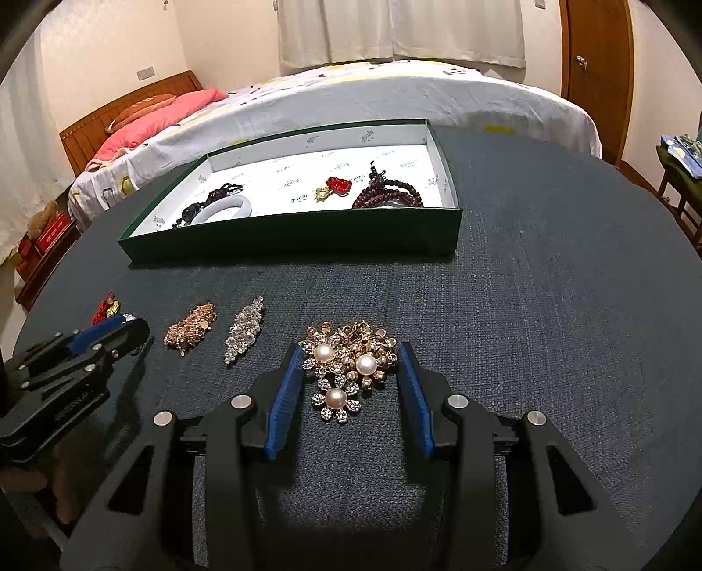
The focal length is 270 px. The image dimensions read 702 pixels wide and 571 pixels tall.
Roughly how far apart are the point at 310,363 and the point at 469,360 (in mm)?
79

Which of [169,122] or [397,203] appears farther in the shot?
[169,122]

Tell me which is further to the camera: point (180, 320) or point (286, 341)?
point (180, 320)

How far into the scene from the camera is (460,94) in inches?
15.91

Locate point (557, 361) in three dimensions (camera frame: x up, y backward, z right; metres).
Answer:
(-0.042, -0.110, 0.112)

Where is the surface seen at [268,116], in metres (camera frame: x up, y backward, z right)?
(0.380, -0.511, -0.188)

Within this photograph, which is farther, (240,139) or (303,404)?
(240,139)

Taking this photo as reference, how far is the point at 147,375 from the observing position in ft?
0.459

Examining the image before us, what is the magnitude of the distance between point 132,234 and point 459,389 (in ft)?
1.126

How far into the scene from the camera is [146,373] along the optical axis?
14.2cm

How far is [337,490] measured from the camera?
3.57 inches

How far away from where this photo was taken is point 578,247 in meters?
0.161

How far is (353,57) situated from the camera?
1.329m

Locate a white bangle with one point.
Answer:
(226, 208)

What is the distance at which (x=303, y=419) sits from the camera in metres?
0.116

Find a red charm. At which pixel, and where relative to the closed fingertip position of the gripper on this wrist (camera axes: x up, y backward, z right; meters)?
[335,187], offset (0.126, -0.111, -0.015)

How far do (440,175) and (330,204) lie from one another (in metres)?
0.102

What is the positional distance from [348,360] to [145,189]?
0.677 metres

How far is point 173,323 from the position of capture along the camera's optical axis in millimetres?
168
